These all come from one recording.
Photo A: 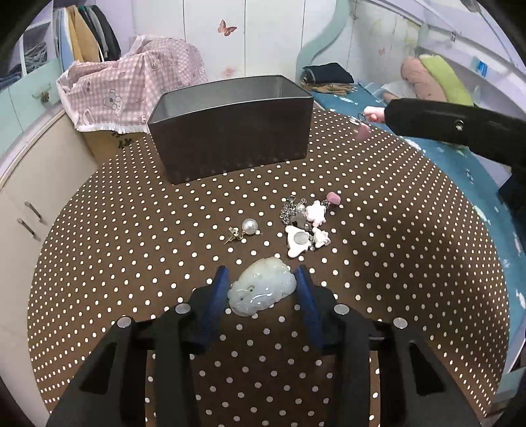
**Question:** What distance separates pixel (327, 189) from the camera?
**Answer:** 177mm

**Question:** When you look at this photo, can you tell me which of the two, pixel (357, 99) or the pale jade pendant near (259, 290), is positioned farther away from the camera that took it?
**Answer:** pixel (357, 99)

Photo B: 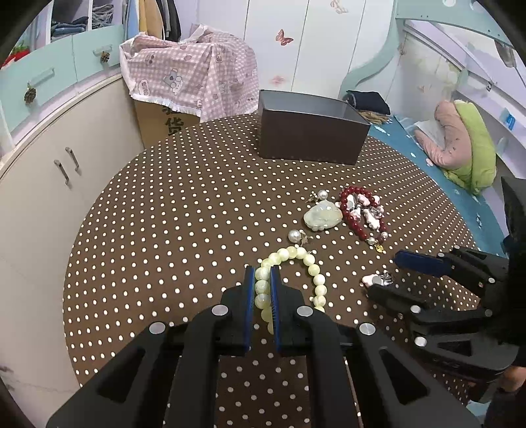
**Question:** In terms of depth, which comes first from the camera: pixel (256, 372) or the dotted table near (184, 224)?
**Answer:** pixel (256, 372)

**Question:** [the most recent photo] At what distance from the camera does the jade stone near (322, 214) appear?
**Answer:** 192mm

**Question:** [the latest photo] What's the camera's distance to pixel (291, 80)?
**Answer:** 1285mm

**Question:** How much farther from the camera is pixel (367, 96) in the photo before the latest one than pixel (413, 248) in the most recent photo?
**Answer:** 985mm

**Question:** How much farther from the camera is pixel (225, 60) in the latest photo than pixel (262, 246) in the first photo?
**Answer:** 557mm

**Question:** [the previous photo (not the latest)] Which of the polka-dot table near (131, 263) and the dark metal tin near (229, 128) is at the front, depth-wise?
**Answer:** the polka-dot table

